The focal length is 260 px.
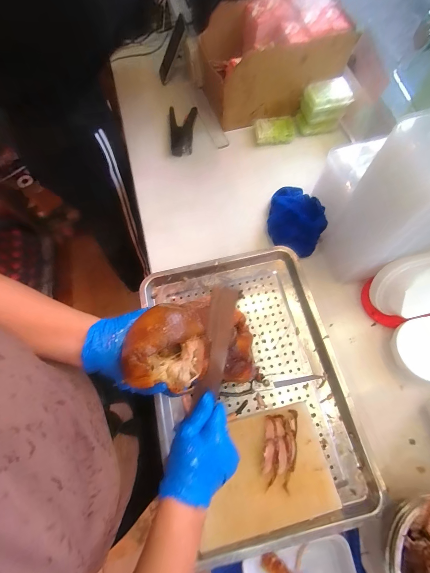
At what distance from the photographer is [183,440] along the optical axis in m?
0.31

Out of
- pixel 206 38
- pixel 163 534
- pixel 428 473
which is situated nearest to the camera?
pixel 163 534

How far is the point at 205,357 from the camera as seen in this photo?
0.33 metres

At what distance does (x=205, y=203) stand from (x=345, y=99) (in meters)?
0.42

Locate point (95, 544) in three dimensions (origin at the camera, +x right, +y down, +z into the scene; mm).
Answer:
(-124, 269, 272)

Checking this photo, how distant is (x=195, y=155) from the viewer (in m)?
0.72

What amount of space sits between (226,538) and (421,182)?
0.57 meters

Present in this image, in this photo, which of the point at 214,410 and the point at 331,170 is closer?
the point at 214,410

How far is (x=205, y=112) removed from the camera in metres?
0.77

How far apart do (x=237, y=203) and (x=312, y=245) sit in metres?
0.25

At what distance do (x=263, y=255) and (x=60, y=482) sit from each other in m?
0.48

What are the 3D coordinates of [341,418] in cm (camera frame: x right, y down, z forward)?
(22.3, 23.2, 45.9)

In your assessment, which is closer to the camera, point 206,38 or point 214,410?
point 214,410

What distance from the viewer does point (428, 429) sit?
1.549 feet

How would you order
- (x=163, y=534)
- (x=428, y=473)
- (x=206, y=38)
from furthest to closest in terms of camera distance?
(x=206, y=38) > (x=428, y=473) > (x=163, y=534)

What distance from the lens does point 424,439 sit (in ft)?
1.54

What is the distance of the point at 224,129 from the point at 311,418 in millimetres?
749

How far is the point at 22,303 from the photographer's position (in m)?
0.31

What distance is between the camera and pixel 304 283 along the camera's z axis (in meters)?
0.54

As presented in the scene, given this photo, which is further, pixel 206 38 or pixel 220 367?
pixel 206 38

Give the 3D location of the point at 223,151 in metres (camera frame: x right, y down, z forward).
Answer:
(0.025, -0.372, 0.719)

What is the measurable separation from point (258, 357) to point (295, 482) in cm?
20.1

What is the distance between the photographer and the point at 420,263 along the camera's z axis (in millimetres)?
474
